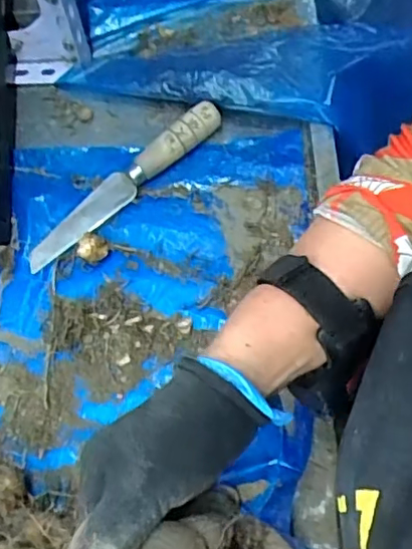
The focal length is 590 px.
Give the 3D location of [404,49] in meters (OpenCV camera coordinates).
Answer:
(0.171, -0.193, 0.519)

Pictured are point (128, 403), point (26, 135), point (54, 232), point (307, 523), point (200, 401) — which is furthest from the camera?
point (26, 135)

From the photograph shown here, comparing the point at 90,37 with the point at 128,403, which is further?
the point at 90,37

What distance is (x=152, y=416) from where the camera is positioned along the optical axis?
283mm

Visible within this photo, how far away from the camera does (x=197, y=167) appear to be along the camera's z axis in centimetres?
53.6

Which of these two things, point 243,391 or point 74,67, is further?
point 74,67

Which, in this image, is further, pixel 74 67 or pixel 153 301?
pixel 74 67

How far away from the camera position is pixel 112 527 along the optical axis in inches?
10.10

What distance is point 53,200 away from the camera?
1.718 feet

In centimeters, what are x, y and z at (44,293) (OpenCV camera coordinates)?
(-13.3, 1.6, 49.0)

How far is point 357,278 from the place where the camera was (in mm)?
311

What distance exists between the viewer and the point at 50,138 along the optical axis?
0.56 m

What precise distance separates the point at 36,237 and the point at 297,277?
281 millimetres

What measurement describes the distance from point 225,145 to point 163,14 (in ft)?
0.52

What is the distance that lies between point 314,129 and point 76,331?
0.27 meters

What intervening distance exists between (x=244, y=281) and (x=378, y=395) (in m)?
0.26

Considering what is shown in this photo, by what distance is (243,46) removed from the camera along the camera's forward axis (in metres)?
0.55

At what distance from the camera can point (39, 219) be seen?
1.693 feet

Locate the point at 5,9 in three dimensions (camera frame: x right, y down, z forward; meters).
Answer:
(-0.192, -0.253, 0.589)

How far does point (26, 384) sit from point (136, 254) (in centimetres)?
13.7

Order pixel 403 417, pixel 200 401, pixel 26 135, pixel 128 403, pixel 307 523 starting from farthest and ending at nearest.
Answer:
1. pixel 26 135
2. pixel 128 403
3. pixel 307 523
4. pixel 200 401
5. pixel 403 417

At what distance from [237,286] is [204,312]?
0.114ft

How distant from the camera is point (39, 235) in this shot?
0.51 metres
